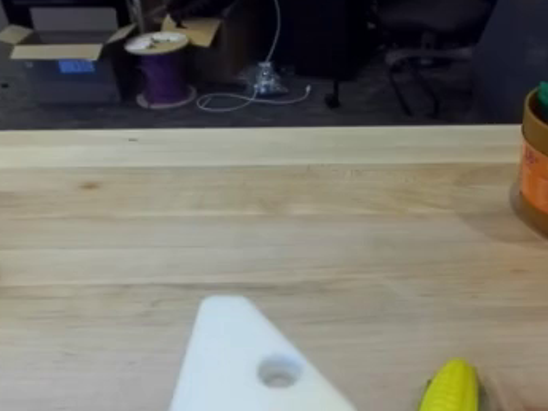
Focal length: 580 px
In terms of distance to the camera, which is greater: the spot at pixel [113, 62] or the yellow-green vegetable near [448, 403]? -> The spot at pixel [113, 62].
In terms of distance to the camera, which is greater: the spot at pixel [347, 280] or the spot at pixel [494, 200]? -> The spot at pixel [494, 200].
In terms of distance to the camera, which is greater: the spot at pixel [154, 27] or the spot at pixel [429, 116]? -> The spot at pixel [154, 27].
